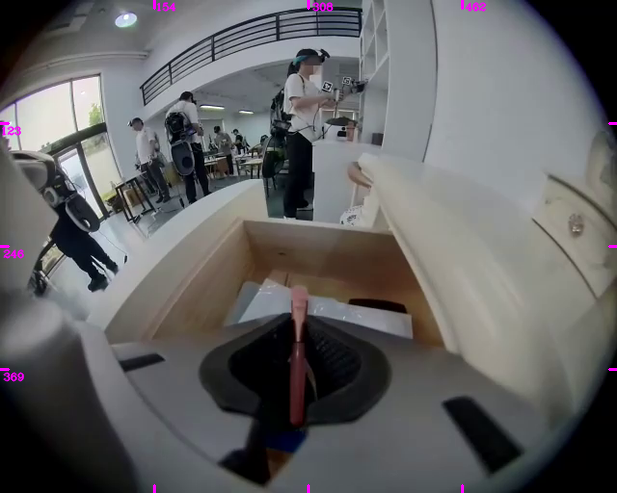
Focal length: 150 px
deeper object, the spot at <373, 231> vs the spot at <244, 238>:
The spot at <244, 238>
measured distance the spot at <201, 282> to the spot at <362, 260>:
149 millimeters
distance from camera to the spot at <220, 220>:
127 millimeters
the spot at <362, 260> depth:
140 millimeters
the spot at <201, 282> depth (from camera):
104 millimeters
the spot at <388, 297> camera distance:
138 millimeters
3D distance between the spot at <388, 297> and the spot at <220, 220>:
189 millimeters
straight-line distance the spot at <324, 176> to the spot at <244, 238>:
733 millimeters
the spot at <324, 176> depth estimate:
763 millimeters
